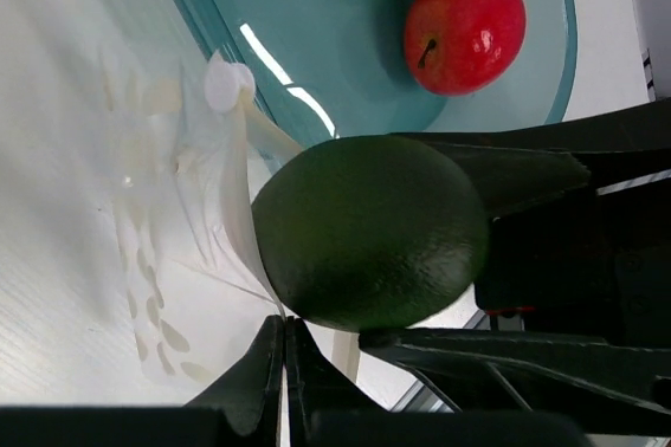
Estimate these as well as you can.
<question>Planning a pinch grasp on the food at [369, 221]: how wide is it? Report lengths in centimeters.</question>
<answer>Best guess: 6.6 cm.</answer>
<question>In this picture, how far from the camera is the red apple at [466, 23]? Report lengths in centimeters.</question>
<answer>I'd estimate 29.3 cm.</answer>
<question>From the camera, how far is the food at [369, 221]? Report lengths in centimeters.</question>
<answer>Close to 11.5 cm.</answer>
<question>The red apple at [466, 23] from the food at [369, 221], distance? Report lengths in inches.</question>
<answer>Just about 9.7 in.</answer>
